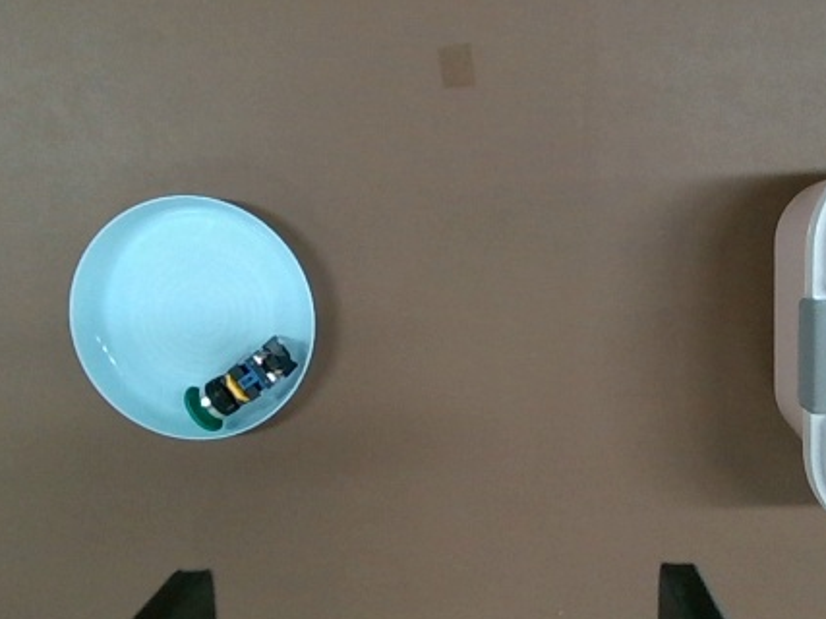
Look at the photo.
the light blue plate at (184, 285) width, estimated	0.183 metres.
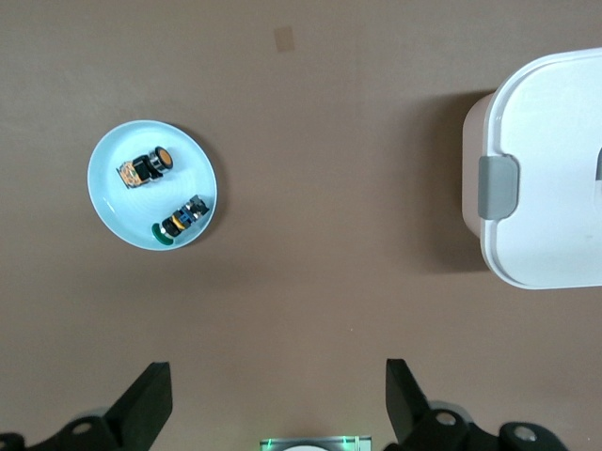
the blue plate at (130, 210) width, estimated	0.186 metres.
